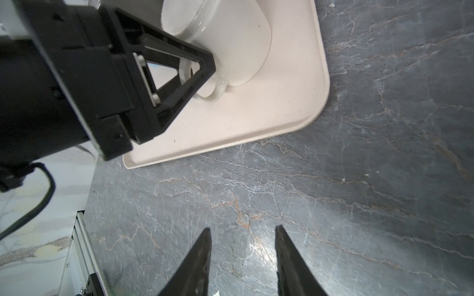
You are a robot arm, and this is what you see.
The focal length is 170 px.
**Question:** Camera-to-tray at (265, 108) range? (in cm)
**Answer:** 17.5 cm

**Question:** how far is the hand from the handle at (185, 63) at the finger tips
(in cm)
**Answer:** 13.2 cm

**Question:** Do I correct left or right to get aligned with the tray at (265, 108)?
**Answer:** Right

**Question:** how far up or down should you move the gripper, in its own frame, to line up on the tray at (265, 108)? (in cm)
**Answer:** 3.8 cm up

